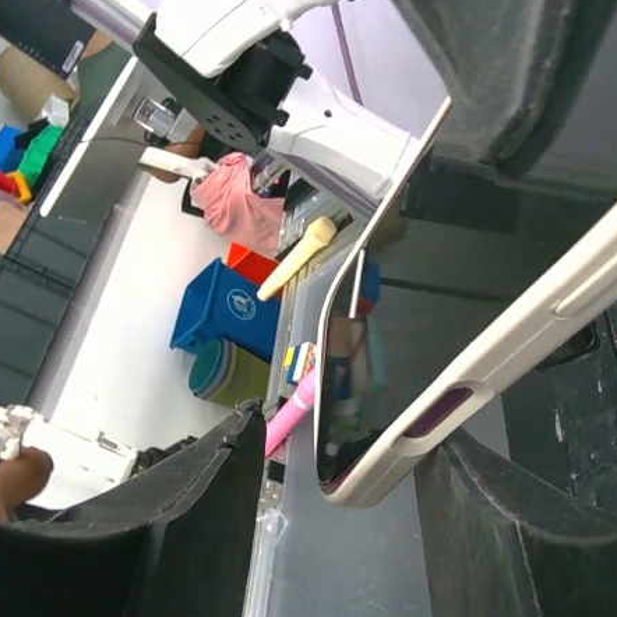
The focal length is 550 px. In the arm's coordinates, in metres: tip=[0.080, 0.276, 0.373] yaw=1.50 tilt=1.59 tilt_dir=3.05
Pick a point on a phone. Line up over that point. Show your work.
Phone: pixel (419, 348)
Going straight down, the gripper lands at: (338, 409)
Gap right in the picture ≈ 0.042 m
Gap up in the picture ≈ -0.013 m (measured in the arm's xy plane; from this camera angle, the point appears above the landing spot)
Picture right, in the arm's axes = (cos(yaw), sin(yaw)) = (cos(1.50), sin(1.50)) = (0.071, 0.997)
Picture up, in the arm's axes = (-sin(yaw), cos(yaw)) = (-0.997, 0.071)
Move = gap right · picture right + gap up · picture up = 0.042 · (0.071, 0.997) + (-0.013) · (-0.997, 0.071) = (0.016, 0.041) m
New position = tip + move = (0.080, 0.276) + (0.016, 0.041) = (0.096, 0.317) m
Distance to move = √(0.016² + 0.041²) = 0.044 m
Lined up to begin with (within 0.02 m)? 0.044 ≥ 0.02, so no
